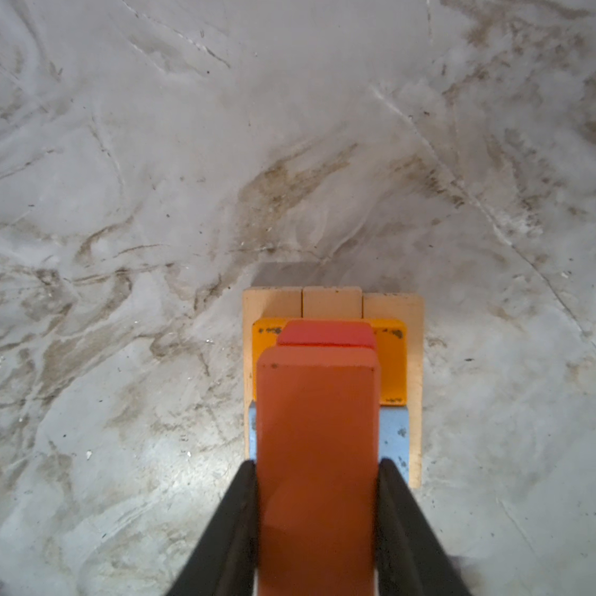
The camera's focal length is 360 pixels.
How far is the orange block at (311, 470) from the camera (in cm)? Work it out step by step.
Real size ≈ 2.8 cm
Edges: (256, 470), (377, 471)
Size in the image = √((377 - 256)² + (471 - 470)²) = 121 px
Distance from the camera = focal length · real size / size in the image = 360 · 2.8 / 121 = 8.3 cm
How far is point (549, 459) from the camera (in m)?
0.159
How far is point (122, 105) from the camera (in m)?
0.161
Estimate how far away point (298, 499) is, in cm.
8.4
